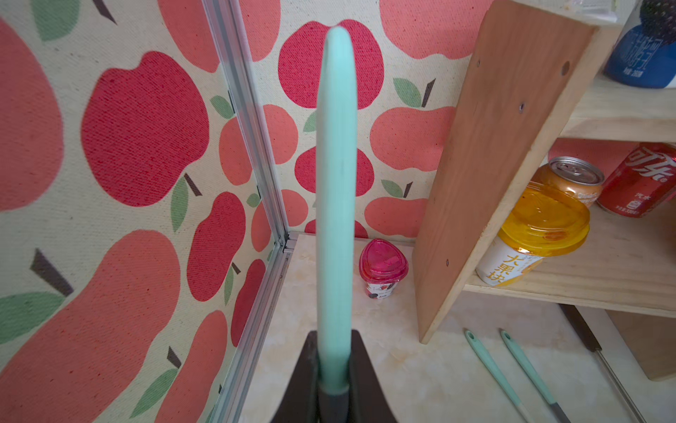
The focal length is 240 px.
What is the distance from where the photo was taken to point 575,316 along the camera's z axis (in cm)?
47.5

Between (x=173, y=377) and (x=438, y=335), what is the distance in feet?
1.513

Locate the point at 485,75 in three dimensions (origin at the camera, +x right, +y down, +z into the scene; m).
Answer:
(0.176, -0.142, 0.272)

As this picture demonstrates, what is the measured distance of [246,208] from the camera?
51.8 cm

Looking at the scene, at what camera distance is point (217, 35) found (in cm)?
37.2

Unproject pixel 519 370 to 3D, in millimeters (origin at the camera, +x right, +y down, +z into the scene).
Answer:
(337, 277, 427)

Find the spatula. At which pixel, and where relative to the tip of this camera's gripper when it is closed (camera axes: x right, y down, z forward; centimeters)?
[335,164], offset (0.0, -6.1, -3.3)

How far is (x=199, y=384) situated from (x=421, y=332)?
1.336 ft

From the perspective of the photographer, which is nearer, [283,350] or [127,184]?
[127,184]

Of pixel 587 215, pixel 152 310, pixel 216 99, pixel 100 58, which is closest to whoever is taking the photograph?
pixel 100 58

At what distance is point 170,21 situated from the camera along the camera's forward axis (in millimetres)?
295

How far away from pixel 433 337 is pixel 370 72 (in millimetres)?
484

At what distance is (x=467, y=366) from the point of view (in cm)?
43.5

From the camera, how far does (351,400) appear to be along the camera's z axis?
0.226 feet

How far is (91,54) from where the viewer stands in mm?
212

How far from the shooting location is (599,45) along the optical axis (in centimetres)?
13.9

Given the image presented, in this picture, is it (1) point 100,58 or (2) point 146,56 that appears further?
(2) point 146,56

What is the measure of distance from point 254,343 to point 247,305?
0.087m
